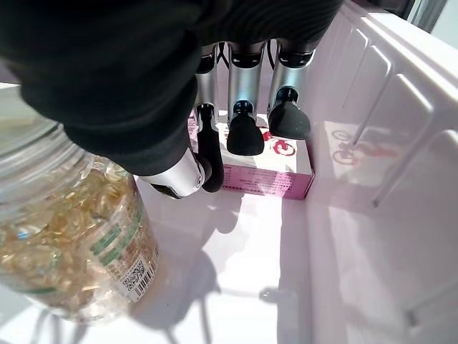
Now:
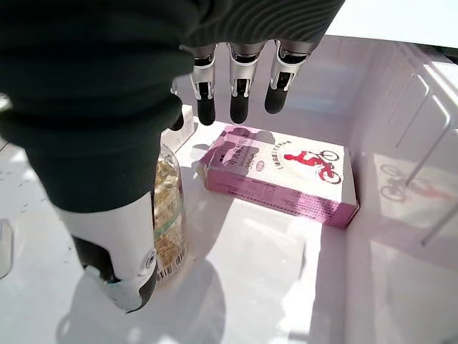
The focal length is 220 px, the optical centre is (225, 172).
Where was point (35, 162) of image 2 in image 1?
on the gripper
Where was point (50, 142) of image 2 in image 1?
on the gripper
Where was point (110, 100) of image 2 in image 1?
on the gripper
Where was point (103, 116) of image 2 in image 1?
on the gripper
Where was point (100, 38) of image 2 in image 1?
on the gripper
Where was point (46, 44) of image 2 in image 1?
on the gripper
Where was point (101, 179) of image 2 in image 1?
on the gripper
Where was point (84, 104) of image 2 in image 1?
on the gripper
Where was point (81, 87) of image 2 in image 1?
on the gripper
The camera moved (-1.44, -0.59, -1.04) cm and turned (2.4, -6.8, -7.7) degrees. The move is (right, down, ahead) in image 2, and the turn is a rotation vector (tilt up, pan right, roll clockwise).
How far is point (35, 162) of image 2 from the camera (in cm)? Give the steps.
In image 1: it moves with the camera, so can't triangulate
Depth ≈ 4.7 cm
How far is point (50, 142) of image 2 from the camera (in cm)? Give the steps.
In image 1: it moves with the camera, so can't triangulate
Depth ≈ 4.3 cm
